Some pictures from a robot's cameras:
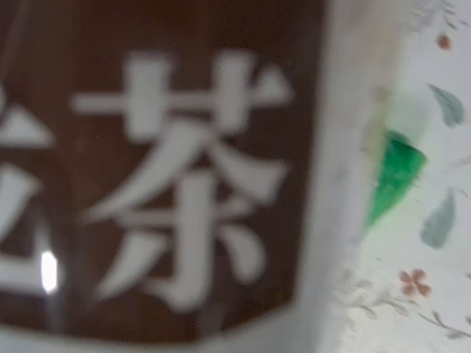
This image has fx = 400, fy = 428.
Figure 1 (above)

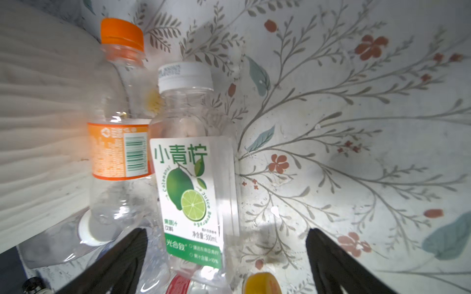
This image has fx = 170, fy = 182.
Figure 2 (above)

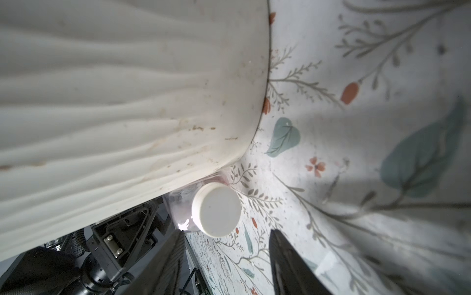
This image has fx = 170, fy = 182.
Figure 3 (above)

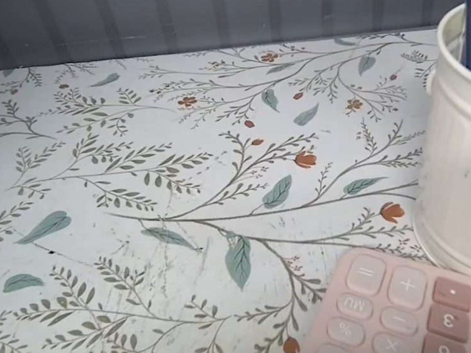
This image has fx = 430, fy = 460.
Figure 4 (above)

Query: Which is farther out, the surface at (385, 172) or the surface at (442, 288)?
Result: The farther one is the surface at (385, 172).
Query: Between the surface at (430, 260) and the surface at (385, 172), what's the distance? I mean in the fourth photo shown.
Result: About 2.9 in, straight-line.
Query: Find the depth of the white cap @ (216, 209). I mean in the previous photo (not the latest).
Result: Approximately 5.2 in.
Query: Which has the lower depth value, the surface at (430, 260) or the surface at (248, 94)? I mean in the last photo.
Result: Going with the surface at (430, 260).
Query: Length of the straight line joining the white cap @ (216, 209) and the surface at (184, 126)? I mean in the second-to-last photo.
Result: Close to 3.0 in.
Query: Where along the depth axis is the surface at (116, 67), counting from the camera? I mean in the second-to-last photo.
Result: It's about 2.4 in away.
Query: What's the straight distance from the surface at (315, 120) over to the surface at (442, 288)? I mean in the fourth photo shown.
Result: I'd say 6.7 in.
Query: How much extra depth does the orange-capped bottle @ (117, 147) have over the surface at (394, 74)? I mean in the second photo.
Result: About 1.1 in.
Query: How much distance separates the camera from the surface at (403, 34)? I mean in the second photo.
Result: Around 3.7 in.
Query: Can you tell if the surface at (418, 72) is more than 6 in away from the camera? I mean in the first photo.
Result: Yep.
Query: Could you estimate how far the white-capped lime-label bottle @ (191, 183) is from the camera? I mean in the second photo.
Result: Approximately 4.7 in.
